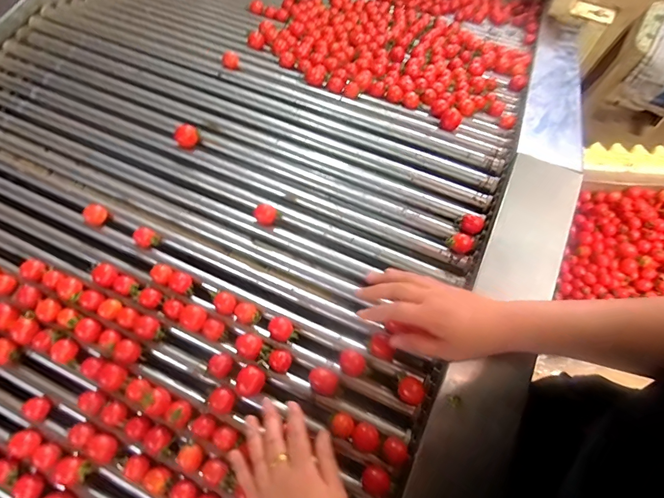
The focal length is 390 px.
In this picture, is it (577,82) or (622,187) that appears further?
(622,187)

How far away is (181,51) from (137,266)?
0.387 m

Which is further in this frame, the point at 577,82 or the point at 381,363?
the point at 577,82

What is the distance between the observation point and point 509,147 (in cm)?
56.7

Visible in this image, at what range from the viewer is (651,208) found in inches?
33.75

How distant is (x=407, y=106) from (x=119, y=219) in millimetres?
454

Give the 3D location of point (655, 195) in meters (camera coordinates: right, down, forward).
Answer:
(0.718, -0.119, 0.863)

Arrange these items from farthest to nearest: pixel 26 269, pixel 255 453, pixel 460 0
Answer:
pixel 460 0 → pixel 26 269 → pixel 255 453

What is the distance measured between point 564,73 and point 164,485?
0.875 meters

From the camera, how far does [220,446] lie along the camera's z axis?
409 mm

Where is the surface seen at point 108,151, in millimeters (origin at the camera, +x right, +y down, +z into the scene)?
(-329, -144, 574)

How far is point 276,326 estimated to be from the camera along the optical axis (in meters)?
0.449

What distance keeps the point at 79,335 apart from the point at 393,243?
39.1 centimetres

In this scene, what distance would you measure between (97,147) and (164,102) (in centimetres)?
11.8

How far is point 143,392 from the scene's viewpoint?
0.425 meters

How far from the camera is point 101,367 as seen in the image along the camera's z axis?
0.437m

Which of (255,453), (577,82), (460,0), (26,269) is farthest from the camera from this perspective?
(460,0)

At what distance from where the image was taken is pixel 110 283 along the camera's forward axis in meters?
0.481

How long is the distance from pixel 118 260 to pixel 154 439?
0.755 feet

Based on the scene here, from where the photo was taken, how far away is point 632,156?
0.869m

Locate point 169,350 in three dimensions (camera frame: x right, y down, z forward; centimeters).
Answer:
(-19.3, 12.0, 46.2)

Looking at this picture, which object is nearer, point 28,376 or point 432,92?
point 28,376

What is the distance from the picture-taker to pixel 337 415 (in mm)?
416
